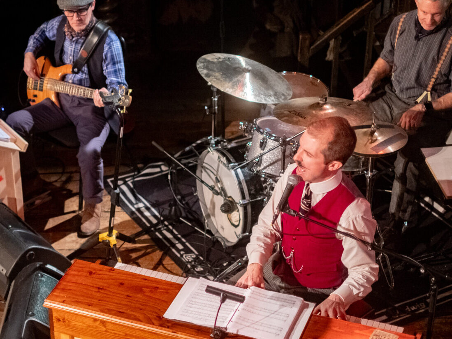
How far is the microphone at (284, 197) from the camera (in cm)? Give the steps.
Opposite edges: (300, 176), (272, 222)
Real size parallel to the image plane: about 20.4 cm
Size in pixels = sqrt((300 - 272)^2 + (222 - 176)^2) = 54 px
Focal length: about 670 px
Depth = focal length * real size / size in pixels = 670 * 20.4 / 54 = 253.1 cm
